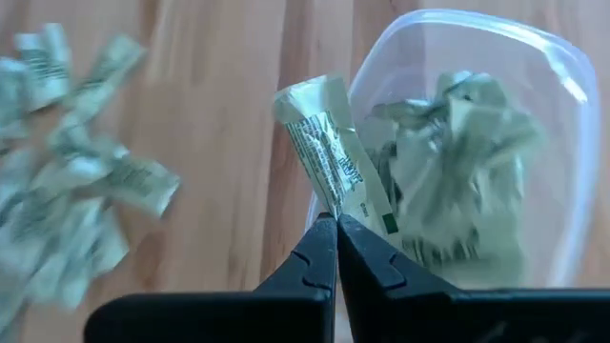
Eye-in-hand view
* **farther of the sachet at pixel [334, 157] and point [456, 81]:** Point [456, 81]
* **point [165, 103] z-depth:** 194 mm
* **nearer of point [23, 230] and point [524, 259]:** Point [524, 259]
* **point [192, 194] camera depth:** 179 mm
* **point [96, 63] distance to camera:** 206 mm
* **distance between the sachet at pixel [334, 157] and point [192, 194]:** 104 mm
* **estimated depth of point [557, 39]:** 179 mm
